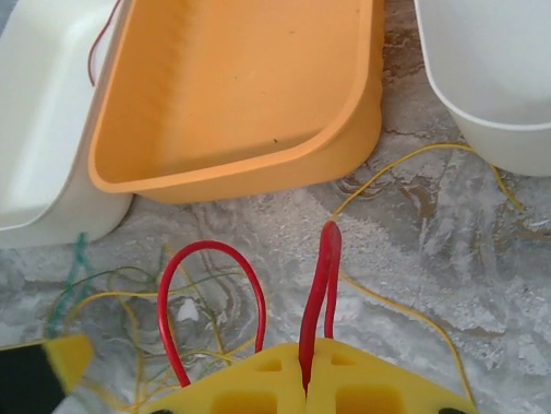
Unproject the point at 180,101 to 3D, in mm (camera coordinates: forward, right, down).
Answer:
(426, -93, -105)

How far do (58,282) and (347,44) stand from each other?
14.40 inches

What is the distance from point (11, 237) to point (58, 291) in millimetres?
69

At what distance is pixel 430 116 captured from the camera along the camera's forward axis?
284 millimetres

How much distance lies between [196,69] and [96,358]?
0.288 metres

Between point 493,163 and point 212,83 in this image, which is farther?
point 212,83

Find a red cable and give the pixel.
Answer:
[321,279]

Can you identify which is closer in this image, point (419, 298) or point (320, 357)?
point (320, 357)

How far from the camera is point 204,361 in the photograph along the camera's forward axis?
0.316 metres

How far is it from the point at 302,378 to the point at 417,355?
0.188 meters

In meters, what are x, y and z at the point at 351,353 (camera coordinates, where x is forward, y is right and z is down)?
(0.082, 0.015, 0.028)

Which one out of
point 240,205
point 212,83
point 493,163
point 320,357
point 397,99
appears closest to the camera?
point 320,357

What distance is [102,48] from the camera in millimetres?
571

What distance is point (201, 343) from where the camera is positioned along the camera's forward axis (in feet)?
1.059

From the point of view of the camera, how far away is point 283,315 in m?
0.293

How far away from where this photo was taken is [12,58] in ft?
1.870

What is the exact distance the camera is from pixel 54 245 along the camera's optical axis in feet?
1.568

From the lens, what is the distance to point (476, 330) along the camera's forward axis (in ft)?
0.739
